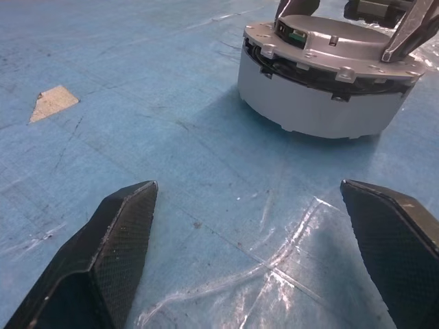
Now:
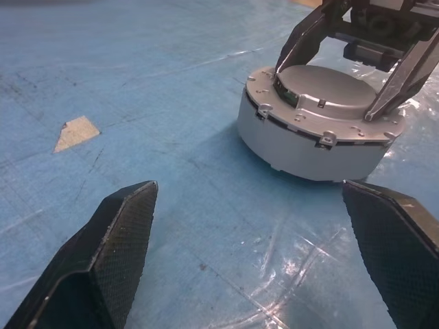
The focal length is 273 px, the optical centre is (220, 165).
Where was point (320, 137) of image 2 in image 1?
moved
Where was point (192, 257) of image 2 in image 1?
[185, 216]
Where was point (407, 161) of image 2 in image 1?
[406, 111]
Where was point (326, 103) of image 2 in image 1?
moved
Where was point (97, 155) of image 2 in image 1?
[76, 123]
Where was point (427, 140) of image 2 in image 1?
[425, 90]
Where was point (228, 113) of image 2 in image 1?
[216, 74]
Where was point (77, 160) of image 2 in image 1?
[56, 128]
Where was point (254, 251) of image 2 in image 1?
[251, 206]
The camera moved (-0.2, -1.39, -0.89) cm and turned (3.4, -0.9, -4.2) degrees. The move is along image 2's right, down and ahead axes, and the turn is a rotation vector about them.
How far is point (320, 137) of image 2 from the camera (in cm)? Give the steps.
In image 1: it moved, so can't triangulate
Depth by eye: about 13.2 cm
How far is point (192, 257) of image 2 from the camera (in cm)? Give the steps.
In image 1: (185, 216)
Lens distortion: small
Without the rotation = (185, 216) rotated by (-3.4, 0.9, 4.2) degrees = (185, 230)
Parallax in y = 230 - 257 = -27 px
Pixels from centre = 230 - 165 = 65 px
Depth = (focal length * move down - pixels from centre * move ahead) / parallax = (273 * (-1.39) - 65 * (-0.89)) / (-27) = (-379.47 - (-57.85)) / (-27) = -321.62 / (-27) = 11.9 cm
